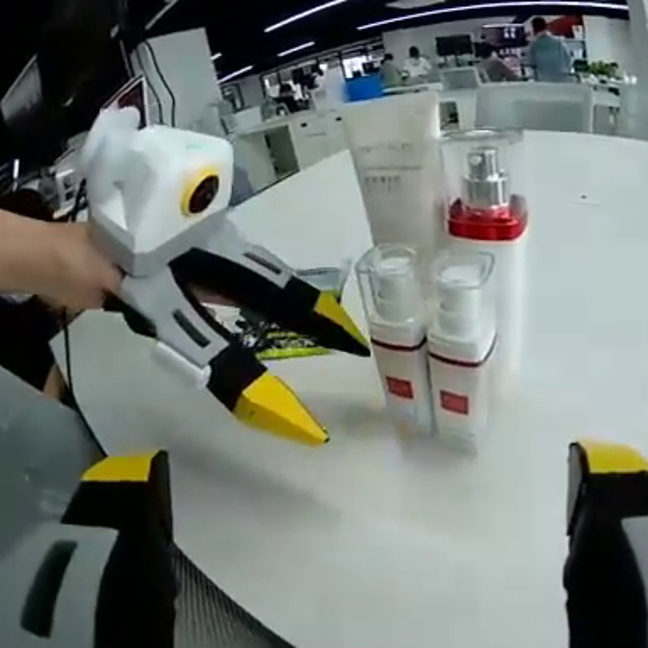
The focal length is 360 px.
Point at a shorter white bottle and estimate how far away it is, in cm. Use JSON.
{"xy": [462, 335], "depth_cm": 14.3}
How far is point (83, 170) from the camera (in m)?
0.120
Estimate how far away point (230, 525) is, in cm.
17.5
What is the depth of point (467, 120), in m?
2.094
